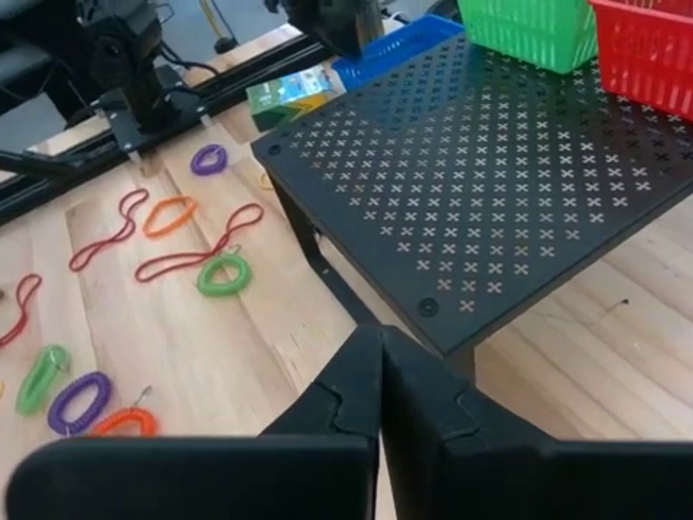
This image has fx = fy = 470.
From the viewpoint of this photo, pixel column 228, row 33 is 126 cm away.
From the camera's viewpoint, the farther of pixel column 149, row 208 and pixel column 179, row 321 is pixel column 149, row 208.
Of pixel column 669, row 42 and pixel column 648, row 311, the camera is closer to pixel column 669, row 42.
distance from pixel column 133, row 204 to pixel column 228, row 33 is roughly 89 cm
The straight-line distance between pixel column 179, row 321 and pixel column 149, row 208 is 19 cm.
The distance between the lens and pixel column 260, row 208 is 50 cm.
Relative to the camera, pixel column 133, row 204 sits at a depth of 56 cm.
